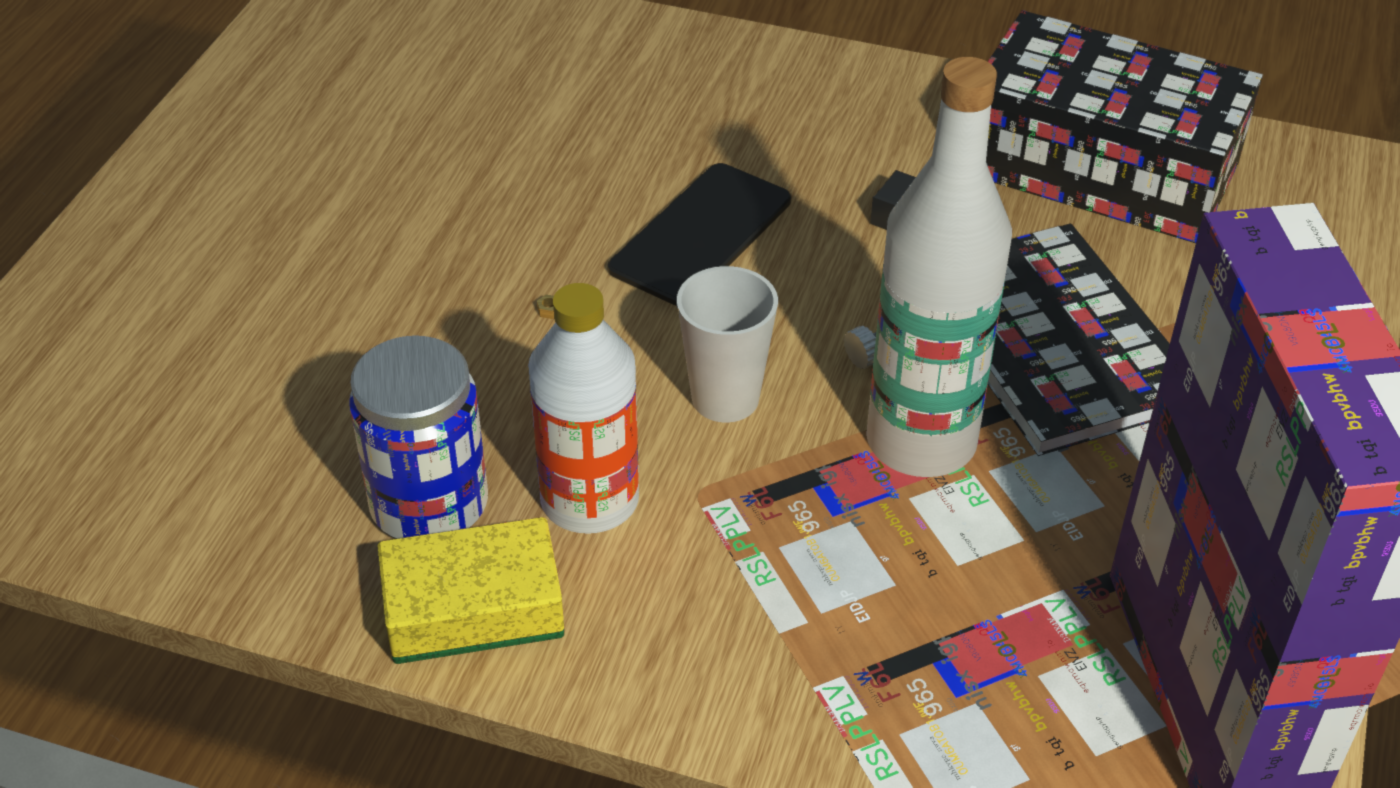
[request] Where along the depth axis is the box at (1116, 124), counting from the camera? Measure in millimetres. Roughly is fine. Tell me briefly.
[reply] I'd estimate 1357 mm.
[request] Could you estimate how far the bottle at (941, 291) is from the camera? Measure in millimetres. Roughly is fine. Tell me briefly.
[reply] Looks like 1107 mm.
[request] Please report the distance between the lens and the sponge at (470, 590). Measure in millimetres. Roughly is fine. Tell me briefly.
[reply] 1108 mm from the camera.
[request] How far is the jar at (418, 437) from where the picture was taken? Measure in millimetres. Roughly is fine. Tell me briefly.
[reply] 1110 mm.
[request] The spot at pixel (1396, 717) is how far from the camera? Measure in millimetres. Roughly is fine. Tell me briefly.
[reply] Maybe 2049 mm.
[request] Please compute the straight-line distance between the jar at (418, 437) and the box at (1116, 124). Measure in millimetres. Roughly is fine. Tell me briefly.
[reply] approx 585 mm
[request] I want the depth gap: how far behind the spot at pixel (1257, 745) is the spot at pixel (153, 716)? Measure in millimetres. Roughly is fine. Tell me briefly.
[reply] Estimated 1079 mm.
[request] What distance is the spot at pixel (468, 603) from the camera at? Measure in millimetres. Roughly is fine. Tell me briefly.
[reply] It's roughly 1101 mm from the lens.
